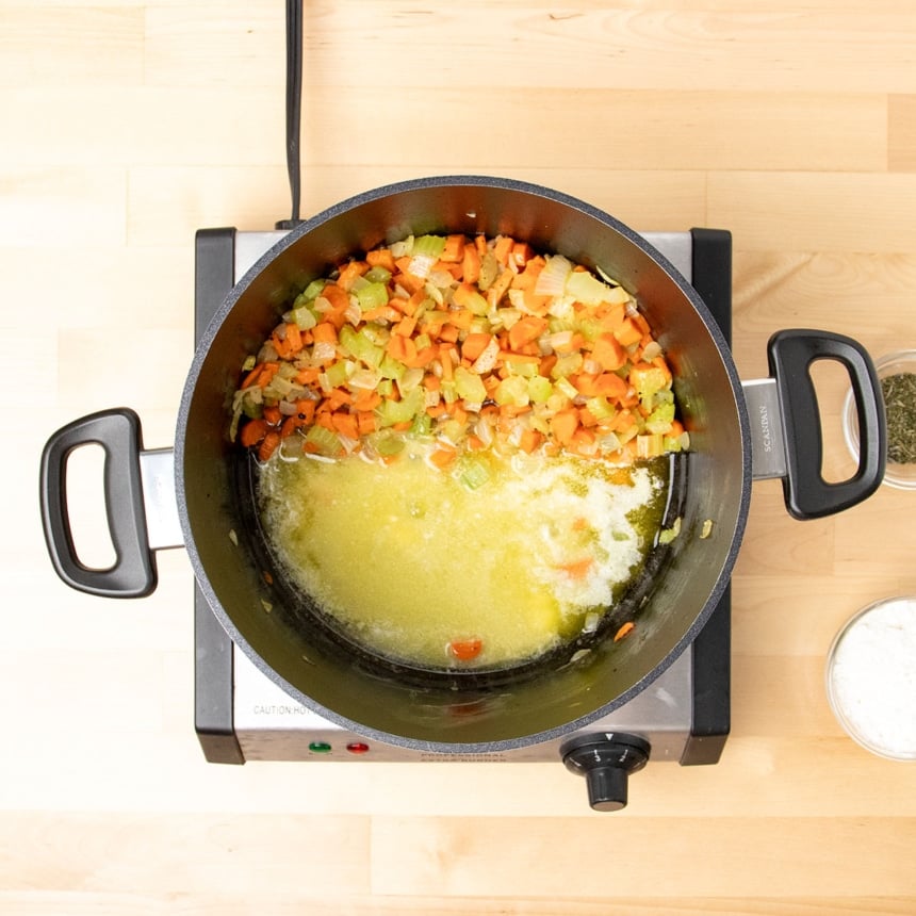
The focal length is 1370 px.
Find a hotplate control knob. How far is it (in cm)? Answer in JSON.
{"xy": [605, 765], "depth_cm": 63.7}
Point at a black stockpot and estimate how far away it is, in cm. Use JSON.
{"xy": [457, 693], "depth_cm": 64.4}
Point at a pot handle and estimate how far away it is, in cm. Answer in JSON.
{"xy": [807, 421], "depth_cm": 60.7}
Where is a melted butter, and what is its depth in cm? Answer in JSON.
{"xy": [460, 550], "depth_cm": 65.4}
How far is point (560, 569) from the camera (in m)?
0.653
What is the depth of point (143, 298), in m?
0.715
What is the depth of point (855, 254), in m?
0.720
